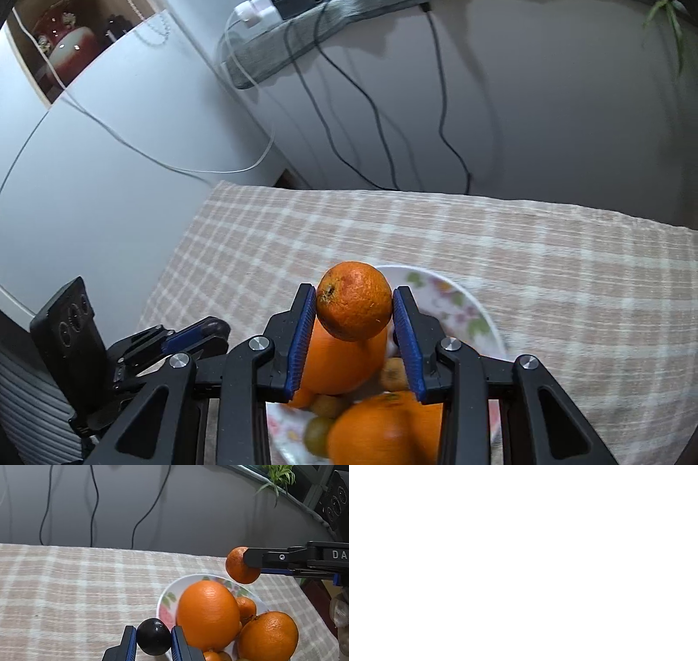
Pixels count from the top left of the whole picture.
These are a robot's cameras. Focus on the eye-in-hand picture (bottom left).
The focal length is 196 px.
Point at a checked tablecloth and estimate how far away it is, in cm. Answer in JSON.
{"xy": [14, 599], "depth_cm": 18.0}
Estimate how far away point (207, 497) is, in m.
0.467
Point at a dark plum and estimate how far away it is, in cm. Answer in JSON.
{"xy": [153, 636], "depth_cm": 11.3}
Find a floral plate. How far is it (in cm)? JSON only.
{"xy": [168, 599], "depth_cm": 21.2}
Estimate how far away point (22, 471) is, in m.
0.304
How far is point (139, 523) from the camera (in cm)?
48.3
